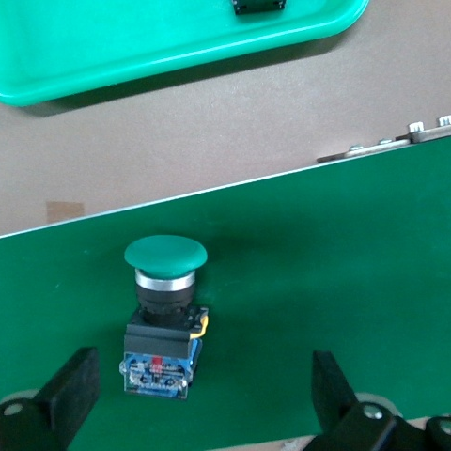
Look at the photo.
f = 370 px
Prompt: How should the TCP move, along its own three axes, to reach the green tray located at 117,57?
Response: left by 6.6 centimetres; up by 16.4 centimetres; forward by 10.1 centimetres

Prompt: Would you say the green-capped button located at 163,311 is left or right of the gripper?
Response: left

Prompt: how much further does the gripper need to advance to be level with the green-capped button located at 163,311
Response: 1.0 centimetres

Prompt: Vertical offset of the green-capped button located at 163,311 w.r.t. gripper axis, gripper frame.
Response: up by 1.9 centimetres

